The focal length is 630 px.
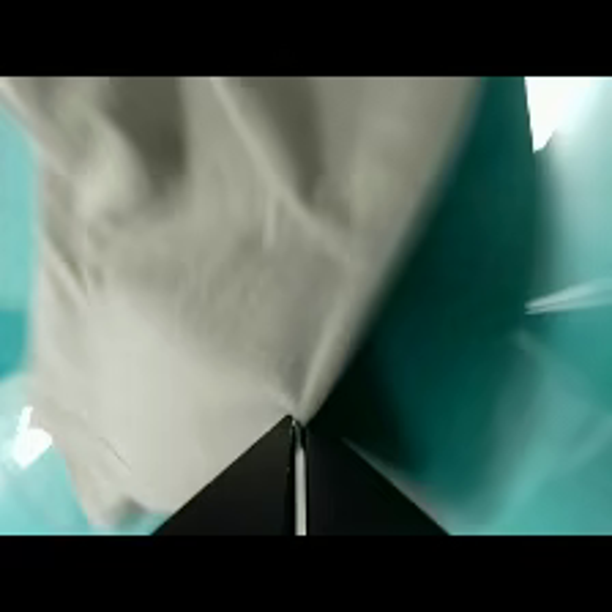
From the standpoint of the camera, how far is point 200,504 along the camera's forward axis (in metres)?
0.115

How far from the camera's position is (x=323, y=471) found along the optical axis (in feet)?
0.423

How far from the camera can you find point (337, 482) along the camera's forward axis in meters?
0.123
